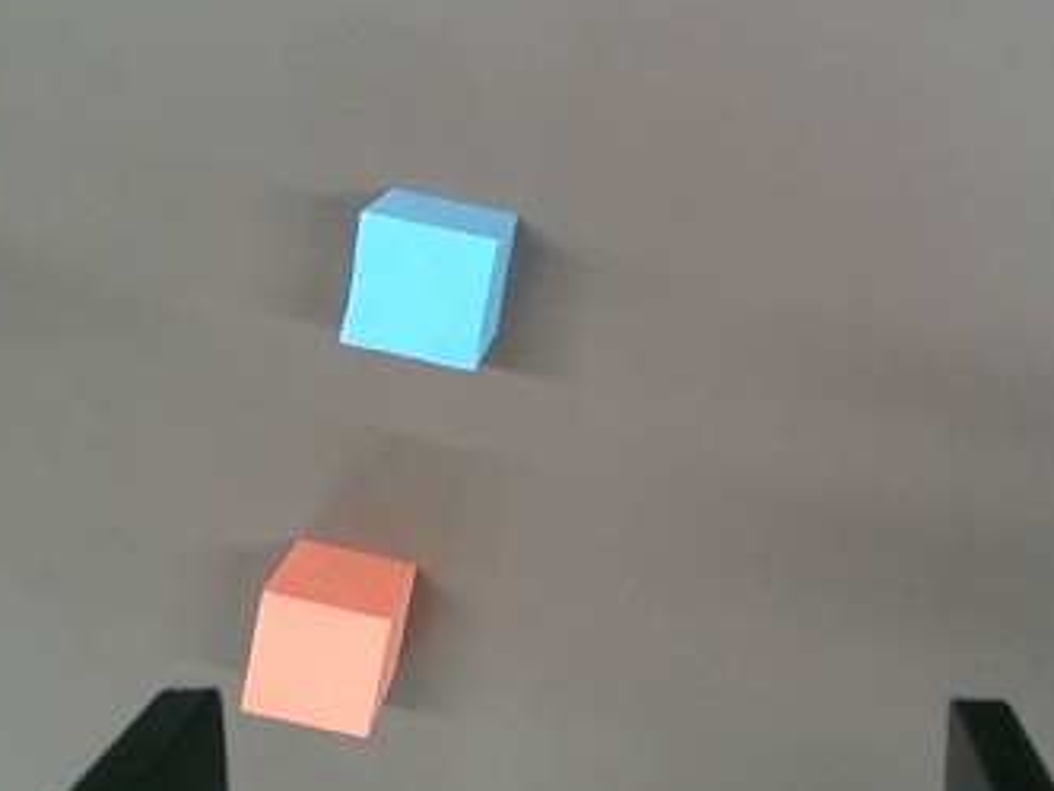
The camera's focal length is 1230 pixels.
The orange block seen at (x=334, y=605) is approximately 7 cm in width.
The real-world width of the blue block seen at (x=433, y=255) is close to 6 cm.
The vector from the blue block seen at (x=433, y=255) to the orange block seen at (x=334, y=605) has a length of 18 cm.
